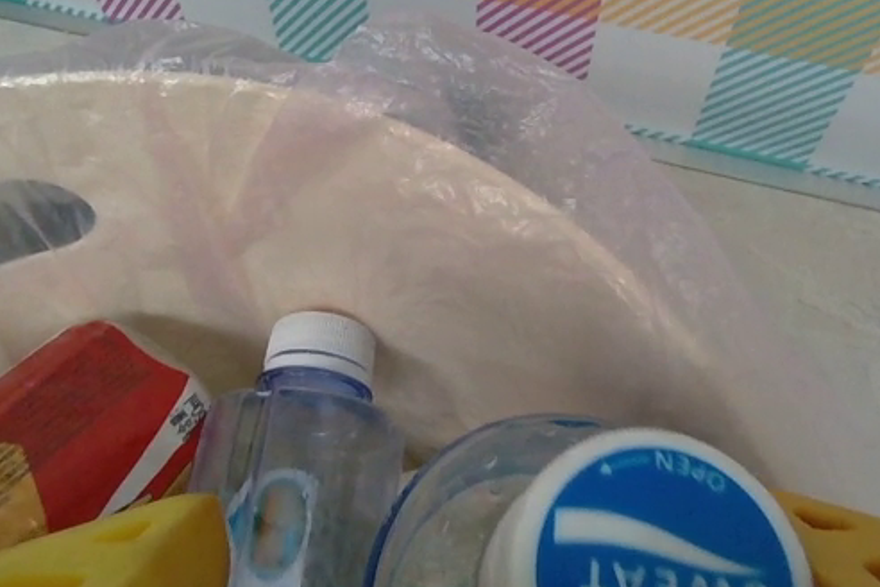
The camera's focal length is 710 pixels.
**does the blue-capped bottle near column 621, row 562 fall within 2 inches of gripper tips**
yes

